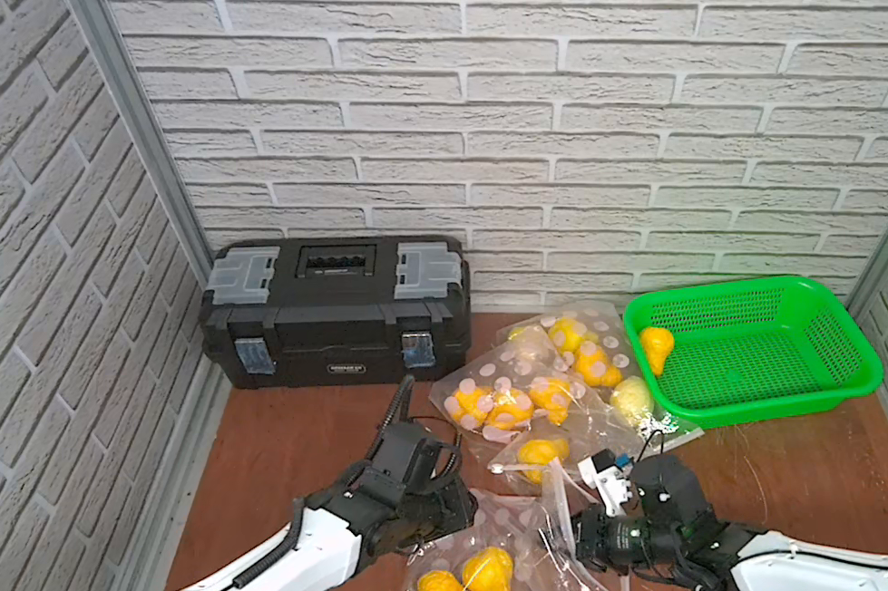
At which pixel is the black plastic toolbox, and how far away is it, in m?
(338, 310), 0.984 m
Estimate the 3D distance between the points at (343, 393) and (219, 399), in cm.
21.9
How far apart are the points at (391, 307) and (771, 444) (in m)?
0.639
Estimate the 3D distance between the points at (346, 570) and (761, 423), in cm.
75.4
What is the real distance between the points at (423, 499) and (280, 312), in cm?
41.7
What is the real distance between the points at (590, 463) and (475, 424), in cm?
23.8
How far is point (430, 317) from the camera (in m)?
0.990
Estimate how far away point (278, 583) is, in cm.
51.3
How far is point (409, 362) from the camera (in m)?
1.046
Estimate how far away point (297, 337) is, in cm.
101.8
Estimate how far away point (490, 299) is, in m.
1.256
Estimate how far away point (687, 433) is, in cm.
100.0
